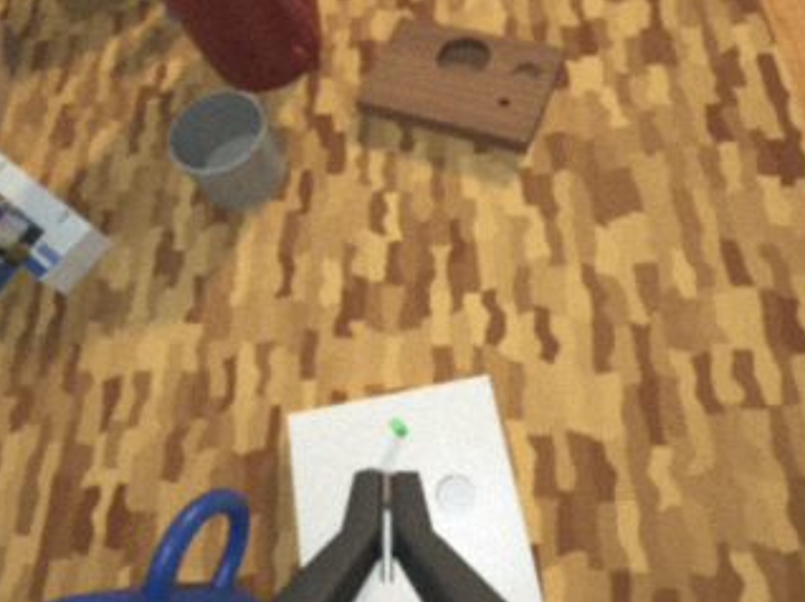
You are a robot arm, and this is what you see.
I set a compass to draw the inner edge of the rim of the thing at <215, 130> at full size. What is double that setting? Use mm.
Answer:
56mm
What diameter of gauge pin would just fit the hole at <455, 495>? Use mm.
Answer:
19mm
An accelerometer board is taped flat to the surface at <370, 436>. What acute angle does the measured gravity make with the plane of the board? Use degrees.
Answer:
90°
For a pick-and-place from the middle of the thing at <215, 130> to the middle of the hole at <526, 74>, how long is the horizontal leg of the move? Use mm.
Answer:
187mm
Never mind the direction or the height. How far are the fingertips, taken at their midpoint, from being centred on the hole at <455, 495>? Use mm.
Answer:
13mm
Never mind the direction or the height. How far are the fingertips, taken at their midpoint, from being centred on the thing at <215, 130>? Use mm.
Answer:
233mm
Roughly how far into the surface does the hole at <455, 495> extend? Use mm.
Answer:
14mm
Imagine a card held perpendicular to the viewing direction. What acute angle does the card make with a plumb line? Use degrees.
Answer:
67°
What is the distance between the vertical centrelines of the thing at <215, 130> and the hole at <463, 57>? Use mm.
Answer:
158mm
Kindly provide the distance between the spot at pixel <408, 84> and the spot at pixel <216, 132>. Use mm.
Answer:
128mm
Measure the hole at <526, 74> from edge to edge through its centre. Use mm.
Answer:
18mm
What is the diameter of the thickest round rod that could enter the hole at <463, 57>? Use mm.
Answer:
34mm
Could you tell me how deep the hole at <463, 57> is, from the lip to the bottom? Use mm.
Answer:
8mm
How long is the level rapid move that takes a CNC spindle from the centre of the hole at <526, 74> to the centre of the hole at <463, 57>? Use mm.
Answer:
42mm
